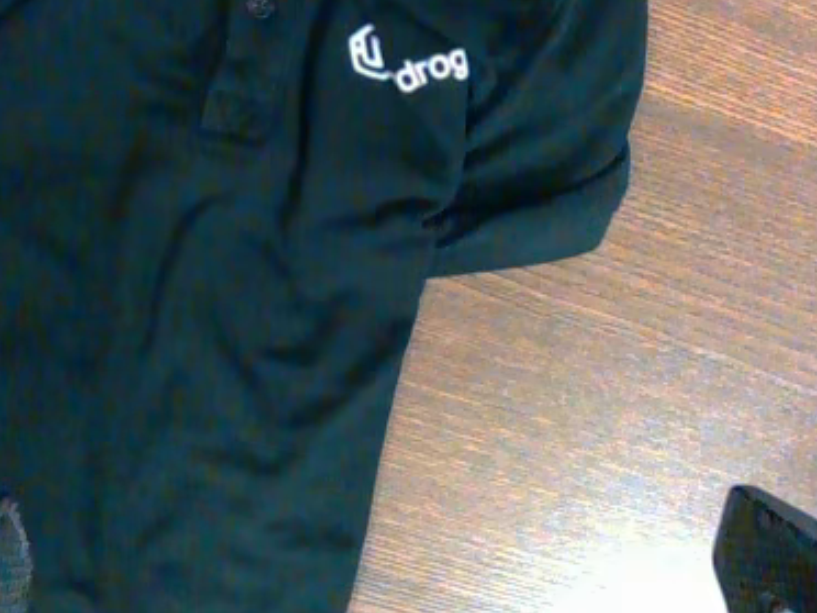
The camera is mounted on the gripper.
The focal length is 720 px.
(1) sideways and vertical correction to aim the gripper at the white logo at [446, 67], in cm?
Solution: 2.8 right, 2.2 up
(2) hand lined up w/ the black polo to within 4.6 cm? Yes or no?
Solution: No
(3) Which way is the sleeve at [523, 218], left or right of the gripper jaws?
Solution: right
(4) What's the depth of the black polo in this frame, in cm? Just the number.
Solution: 28.1
(5) How far must I push the gripper forward so the fingertips line up with the sleeve at [523, 218], in cm? Just the number.
Solution: 20.1
